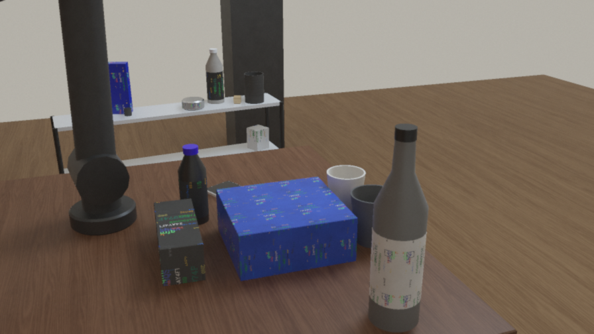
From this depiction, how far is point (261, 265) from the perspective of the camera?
976 mm

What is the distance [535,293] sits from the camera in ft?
8.324

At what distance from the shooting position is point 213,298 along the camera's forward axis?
92.7cm

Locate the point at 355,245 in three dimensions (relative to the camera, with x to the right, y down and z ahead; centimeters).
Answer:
(10.2, 13.8, 102.2)

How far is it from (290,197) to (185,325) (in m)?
0.323

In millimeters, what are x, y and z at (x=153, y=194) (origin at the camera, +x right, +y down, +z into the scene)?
(-324, 62, 1311)

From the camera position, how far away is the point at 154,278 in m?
0.985

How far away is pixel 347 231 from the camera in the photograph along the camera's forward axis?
100.7cm

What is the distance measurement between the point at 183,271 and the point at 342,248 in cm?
27.3

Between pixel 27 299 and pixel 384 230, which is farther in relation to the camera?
pixel 27 299

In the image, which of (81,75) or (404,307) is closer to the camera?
(404,307)

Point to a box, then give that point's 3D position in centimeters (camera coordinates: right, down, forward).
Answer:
(285, 227), at (-1.9, 10.1, 97.0)

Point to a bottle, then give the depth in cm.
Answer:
(194, 182), 113.3 cm

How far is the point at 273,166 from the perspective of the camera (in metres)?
1.471

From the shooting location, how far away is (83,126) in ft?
3.523

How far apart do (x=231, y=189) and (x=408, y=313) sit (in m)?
0.438

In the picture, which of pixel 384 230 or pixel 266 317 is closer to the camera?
pixel 384 230

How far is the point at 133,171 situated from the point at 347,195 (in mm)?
595

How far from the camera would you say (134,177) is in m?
1.403
